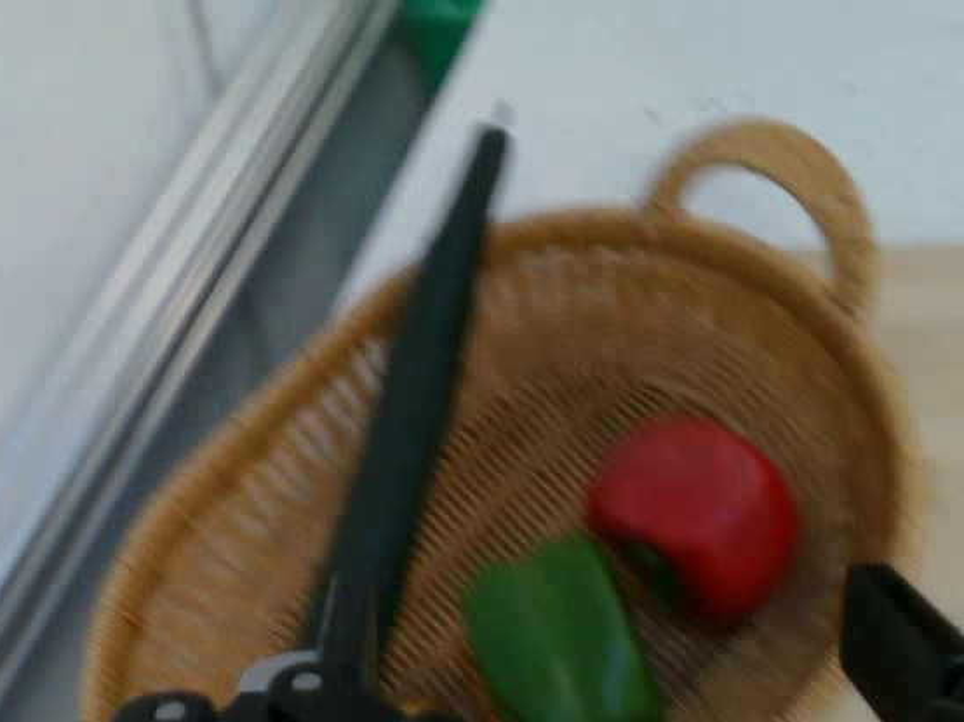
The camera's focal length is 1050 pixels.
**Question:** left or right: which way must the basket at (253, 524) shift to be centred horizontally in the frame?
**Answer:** Right.

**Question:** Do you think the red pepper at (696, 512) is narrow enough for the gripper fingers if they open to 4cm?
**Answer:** No.

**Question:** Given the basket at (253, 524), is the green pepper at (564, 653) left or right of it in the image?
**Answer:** Right.

